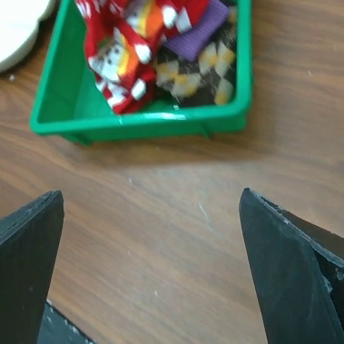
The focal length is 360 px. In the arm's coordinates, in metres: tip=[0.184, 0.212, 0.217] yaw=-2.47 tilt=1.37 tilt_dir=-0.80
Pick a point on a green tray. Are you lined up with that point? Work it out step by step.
Green tray: pixel (128, 123)
Spot straight below the gripper: (243, 270)
Gap right in the image ~ -0.085 m
Gap up in the image ~ 0.134 m
Image right, in the arm's axes = (cos(yaw), sin(yaw)) = (cos(-2.47), sin(-2.47)) = (-0.783, -0.622)
Image up, in the arm's axes = (-sin(yaw), cos(yaw)) = (0.622, -0.783)
Move = gap right * image right + gap up * image up = -0.085 * (-0.783, -0.622) + 0.134 * (0.622, -0.783) = (0.150, -0.052) m
Goal = tip + move = (0.184, 0.212) + (0.150, -0.052) = (0.334, 0.160) m
Distance to move = sqrt(0.150**2 + (-0.052)**2) = 0.159 m
Lined up (within 0.02 m)? 0.159 >= 0.02, so no
